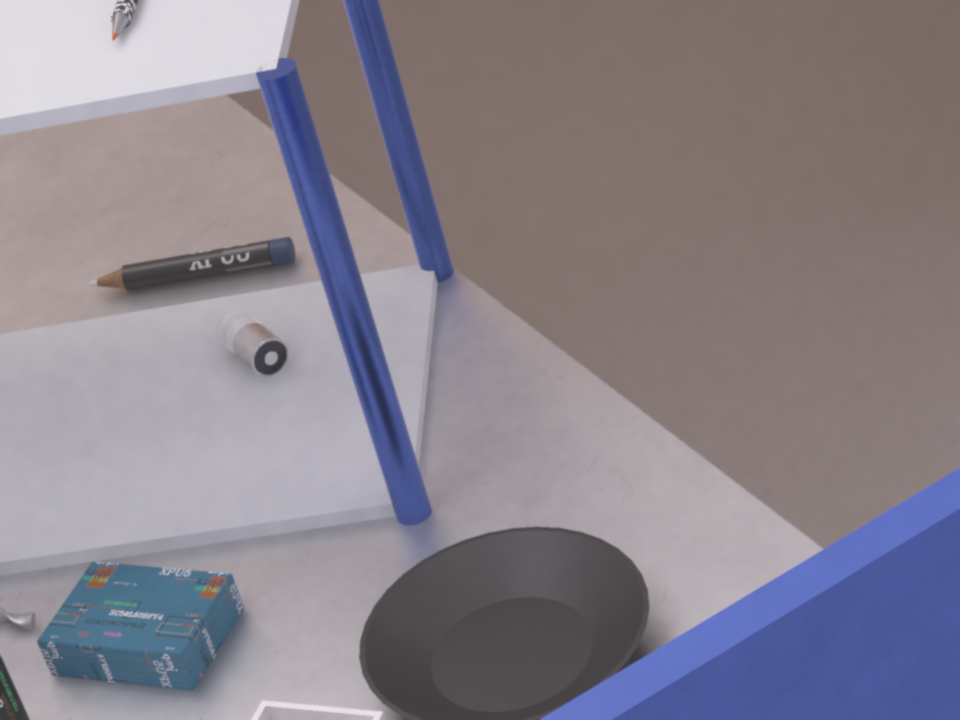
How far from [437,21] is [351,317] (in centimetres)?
217.6

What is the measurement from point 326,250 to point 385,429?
122 millimetres

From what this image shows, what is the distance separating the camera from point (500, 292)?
2.88 metres

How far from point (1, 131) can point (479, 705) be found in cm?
38.8

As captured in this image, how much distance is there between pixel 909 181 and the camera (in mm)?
2877

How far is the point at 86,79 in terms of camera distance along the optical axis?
4.277 feet

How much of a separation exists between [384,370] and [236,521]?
15.0 centimetres

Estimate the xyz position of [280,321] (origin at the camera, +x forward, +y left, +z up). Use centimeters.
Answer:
(161.2, 13.0, 2.5)

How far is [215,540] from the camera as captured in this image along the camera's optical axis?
1452 millimetres

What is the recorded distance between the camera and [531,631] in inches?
52.05

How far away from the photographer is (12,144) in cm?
192.0

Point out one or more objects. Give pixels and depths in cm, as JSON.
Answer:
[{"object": "plate", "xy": [504, 626], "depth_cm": 133.0}, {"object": "marker", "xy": [200, 265], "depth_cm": 168.4}]

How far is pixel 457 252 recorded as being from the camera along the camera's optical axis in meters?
2.97

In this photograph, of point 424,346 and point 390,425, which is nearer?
point 390,425

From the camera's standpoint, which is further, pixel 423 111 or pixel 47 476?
pixel 423 111

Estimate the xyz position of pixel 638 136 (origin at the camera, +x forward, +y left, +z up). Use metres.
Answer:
(3.095, -0.198, 0.279)

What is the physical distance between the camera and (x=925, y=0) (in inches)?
126.35
